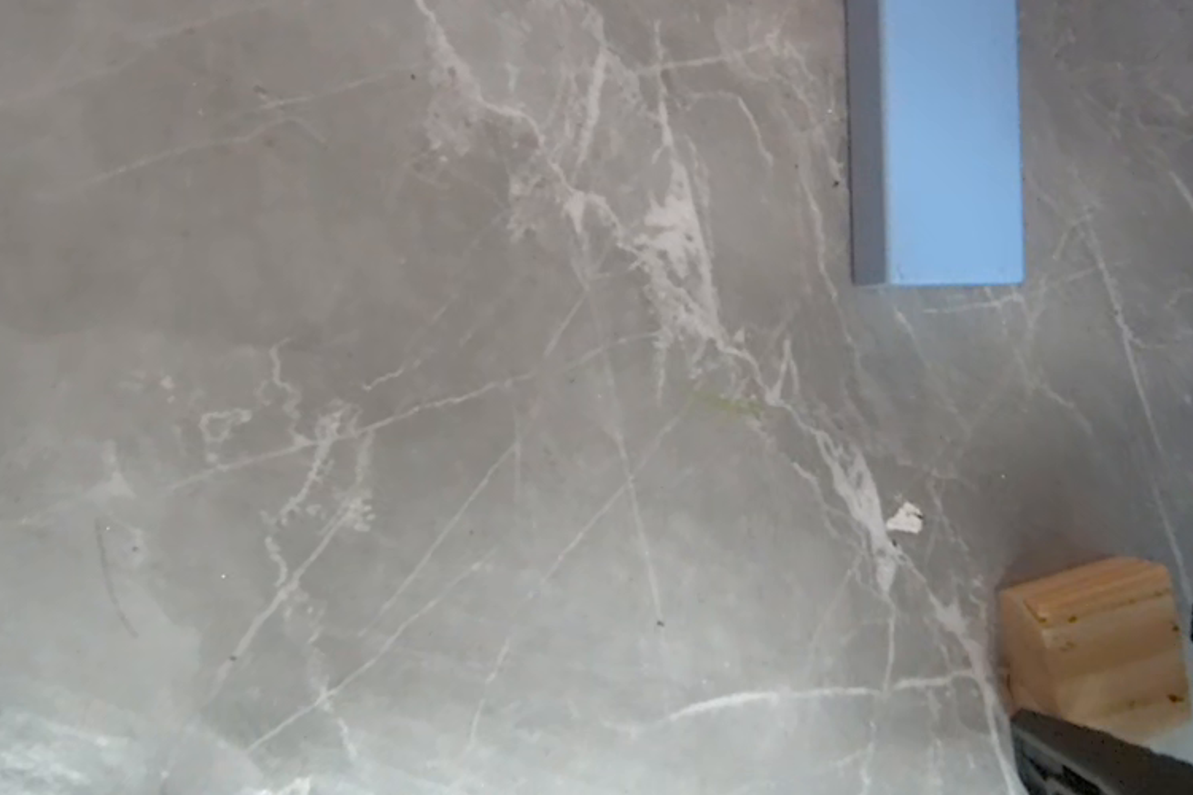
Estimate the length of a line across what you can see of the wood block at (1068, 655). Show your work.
Real size ~ 3.4 cm
Opposite edges: (1004, 663), (1183, 641)
Size in the image = sqrt((1183 - 1004)**2 + (663 - 641)**2) = 180 px
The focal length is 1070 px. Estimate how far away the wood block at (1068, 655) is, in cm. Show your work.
Distance = focal length * real size / size in the image = 1070 * 3.4 / 180 = 20.2 cm
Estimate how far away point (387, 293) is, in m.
0.183
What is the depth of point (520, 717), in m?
0.187
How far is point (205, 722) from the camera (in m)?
0.174
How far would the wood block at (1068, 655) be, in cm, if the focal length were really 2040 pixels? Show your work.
Distance = focal length * real size / size in the image = 2040 * 3.4 / 180 = 38.5 cm
